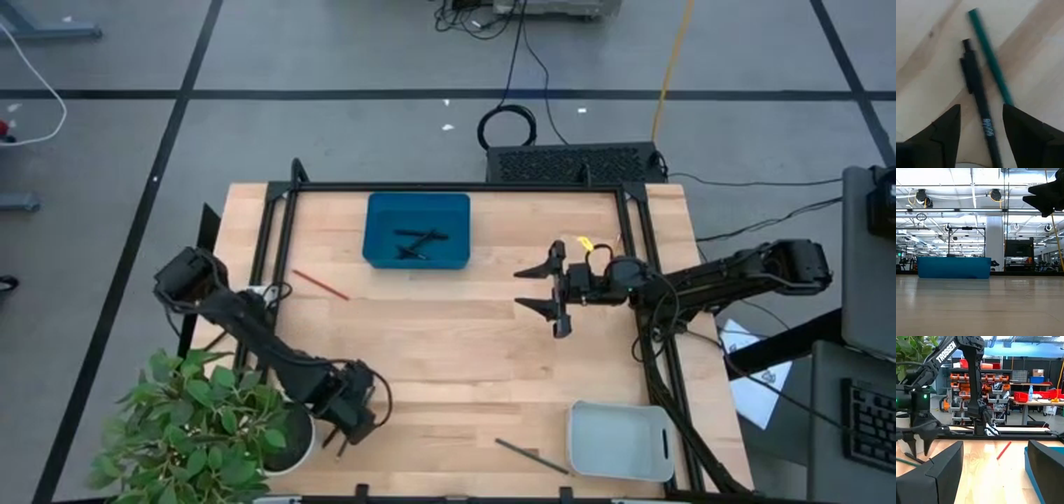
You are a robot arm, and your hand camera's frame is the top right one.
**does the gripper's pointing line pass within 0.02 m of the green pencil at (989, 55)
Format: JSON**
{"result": false}

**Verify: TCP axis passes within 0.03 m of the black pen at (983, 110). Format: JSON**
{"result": true}

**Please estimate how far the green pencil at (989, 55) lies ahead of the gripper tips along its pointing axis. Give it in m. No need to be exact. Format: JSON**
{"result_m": 0.03}

